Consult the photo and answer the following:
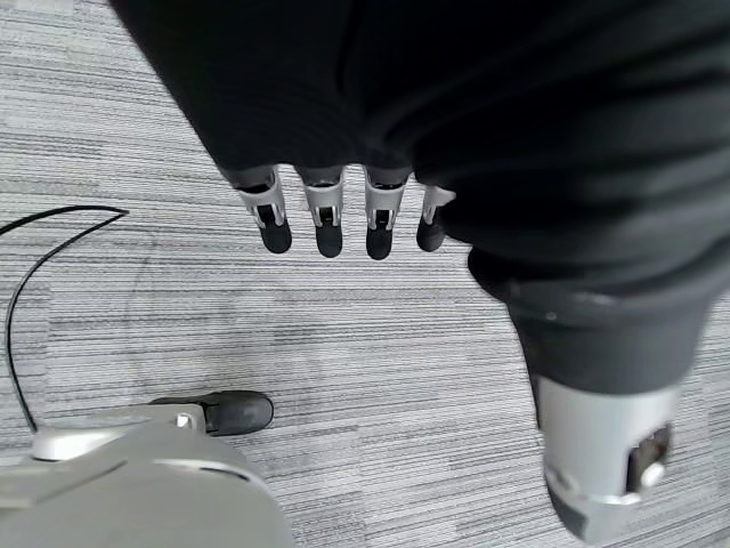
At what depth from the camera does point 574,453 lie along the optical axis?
2.48 inches

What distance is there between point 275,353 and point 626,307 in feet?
1.85

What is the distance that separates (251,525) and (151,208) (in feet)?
1.69

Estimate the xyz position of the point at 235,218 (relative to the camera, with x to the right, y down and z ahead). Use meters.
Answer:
(-0.218, -0.120, 0.566)

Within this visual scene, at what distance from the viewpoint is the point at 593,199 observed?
43 millimetres

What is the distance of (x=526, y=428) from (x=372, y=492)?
33.4 cm

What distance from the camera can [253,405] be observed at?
0.51 metres

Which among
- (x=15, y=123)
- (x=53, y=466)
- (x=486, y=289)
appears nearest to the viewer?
(x=486, y=289)

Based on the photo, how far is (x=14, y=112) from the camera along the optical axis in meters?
0.49

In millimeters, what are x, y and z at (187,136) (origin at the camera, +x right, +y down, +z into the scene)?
(-287, -244, 554)

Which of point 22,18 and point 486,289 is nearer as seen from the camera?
point 486,289

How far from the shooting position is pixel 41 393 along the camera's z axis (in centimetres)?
47.9

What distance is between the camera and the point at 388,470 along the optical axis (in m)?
0.61

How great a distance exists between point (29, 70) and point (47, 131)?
0.10 m

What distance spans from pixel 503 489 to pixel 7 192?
927mm

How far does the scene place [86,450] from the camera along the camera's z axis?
0.21m

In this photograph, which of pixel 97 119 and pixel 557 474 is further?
pixel 97 119

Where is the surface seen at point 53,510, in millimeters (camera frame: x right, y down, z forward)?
(-121, 82, 133)

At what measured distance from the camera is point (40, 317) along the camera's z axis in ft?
1.59

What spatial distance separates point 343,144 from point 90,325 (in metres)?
0.58

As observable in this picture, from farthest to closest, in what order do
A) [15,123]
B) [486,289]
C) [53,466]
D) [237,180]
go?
[15,123] > [53,466] > [237,180] > [486,289]

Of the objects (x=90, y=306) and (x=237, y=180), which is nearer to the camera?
(x=237, y=180)

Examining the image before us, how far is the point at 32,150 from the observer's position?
0.49 metres
